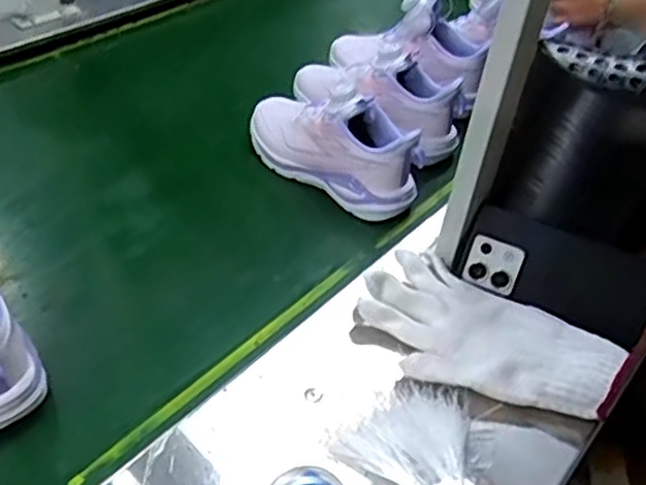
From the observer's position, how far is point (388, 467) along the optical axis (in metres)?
0.478

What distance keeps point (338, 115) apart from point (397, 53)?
5.52 inches

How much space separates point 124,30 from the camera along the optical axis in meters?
0.991

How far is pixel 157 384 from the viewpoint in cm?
55.4

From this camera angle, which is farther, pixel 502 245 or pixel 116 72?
pixel 116 72

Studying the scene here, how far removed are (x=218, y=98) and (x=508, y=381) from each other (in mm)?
529

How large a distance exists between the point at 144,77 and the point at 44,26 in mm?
171

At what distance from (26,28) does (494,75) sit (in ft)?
2.245

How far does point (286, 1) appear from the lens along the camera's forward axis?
3.760 ft

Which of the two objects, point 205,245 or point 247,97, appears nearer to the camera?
point 205,245

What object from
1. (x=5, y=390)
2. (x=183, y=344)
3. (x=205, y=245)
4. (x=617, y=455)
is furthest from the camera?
(x=617, y=455)

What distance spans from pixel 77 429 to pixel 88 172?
1.078 ft

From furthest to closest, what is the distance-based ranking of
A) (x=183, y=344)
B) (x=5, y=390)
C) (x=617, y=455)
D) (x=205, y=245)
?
(x=617, y=455) > (x=205, y=245) > (x=183, y=344) > (x=5, y=390)

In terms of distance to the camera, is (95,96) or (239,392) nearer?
(239,392)

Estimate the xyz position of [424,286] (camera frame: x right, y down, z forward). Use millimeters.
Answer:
(88, 38, 600)

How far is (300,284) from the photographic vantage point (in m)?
0.667

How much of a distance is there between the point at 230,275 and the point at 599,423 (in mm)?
332

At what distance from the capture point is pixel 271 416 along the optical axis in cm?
51.4

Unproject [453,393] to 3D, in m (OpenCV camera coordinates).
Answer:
(0.099, 0.114, 0.525)

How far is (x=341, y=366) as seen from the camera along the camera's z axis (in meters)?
0.568

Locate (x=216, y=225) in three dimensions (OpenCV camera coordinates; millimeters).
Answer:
(-106, -17, 689)

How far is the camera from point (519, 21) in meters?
0.487

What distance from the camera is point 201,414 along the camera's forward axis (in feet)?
1.645
